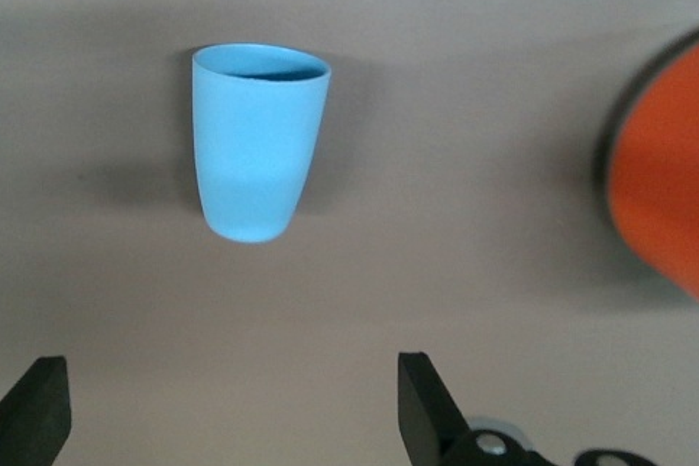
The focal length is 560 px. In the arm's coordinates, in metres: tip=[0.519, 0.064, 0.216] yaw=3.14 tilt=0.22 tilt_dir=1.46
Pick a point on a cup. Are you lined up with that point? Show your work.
Cup: pixel (255, 142)
Where the gripper would land: (254, 177)
Gap right in the picture ≈ 0.001 m
Gap up in the picture ≈ 0.021 m
Picture right, in the arm's axes = (cos(yaw), sin(yaw)) = (cos(3.14), sin(3.14)) = (-1.000, 0.002)
Picture up, in the arm's axes = (-sin(yaw), cos(yaw)) = (-0.002, -1.000)
Move = gap right · picture right + gap up · picture up = 0.001 · (-1.000, 0.002) + 0.021 · (-0.002, -1.000) = (-0.001, -0.021) m
Goal = tip + move = (0.519, 0.064) + (-0.001, -0.021) = (0.518, 0.043) m
Length of the move = √((-0.001)² + (-0.021)²) = 0.021 m
Lined up (within 0.02 m)? 0.021 ≥ 0.02, so no
